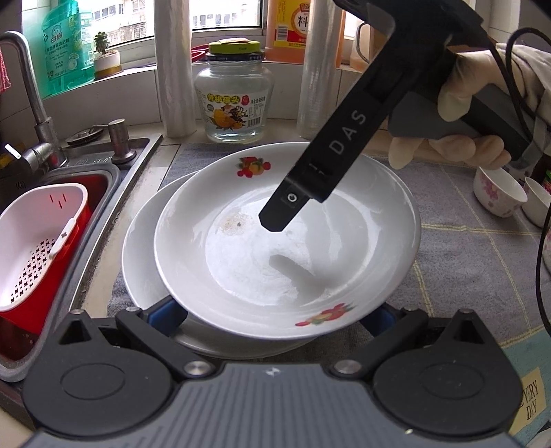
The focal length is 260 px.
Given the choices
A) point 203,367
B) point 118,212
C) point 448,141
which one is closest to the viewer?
point 203,367

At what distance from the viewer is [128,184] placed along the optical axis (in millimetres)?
268

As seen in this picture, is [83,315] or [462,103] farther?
[462,103]

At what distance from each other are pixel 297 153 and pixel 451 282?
0.192 meters

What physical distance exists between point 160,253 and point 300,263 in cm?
8.6

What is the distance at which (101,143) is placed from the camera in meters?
0.349

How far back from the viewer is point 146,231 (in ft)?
0.559

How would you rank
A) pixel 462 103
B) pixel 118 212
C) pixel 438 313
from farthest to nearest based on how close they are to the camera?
1. pixel 118 212
2. pixel 438 313
3. pixel 462 103

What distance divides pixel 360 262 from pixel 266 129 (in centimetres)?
31.5

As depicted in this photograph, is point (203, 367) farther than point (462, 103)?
No

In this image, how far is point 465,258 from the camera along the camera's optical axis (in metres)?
0.224

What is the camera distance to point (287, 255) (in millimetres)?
168

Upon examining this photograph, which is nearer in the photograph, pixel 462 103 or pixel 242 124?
pixel 462 103

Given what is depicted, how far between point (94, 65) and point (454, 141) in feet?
1.902

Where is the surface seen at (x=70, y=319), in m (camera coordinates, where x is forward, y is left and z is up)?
(0.069, 0.075, -0.033)

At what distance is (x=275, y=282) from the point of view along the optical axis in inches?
6.04

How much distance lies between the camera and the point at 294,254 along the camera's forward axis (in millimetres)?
168

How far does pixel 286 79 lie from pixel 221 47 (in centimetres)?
14.9

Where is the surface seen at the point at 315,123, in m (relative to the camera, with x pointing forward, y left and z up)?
(0.362, -0.065, 0.164)

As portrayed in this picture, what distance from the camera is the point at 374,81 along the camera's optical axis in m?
0.086

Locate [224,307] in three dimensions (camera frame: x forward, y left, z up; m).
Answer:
(0.124, 0.024, -0.039)

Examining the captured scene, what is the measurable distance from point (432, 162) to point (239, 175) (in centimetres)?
35.3

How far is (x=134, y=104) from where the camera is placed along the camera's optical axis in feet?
1.265
